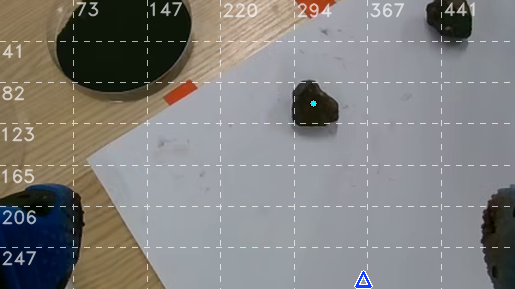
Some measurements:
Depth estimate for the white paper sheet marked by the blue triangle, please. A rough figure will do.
about 27 cm
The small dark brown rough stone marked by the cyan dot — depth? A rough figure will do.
about 27 cm
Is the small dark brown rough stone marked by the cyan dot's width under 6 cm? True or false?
true
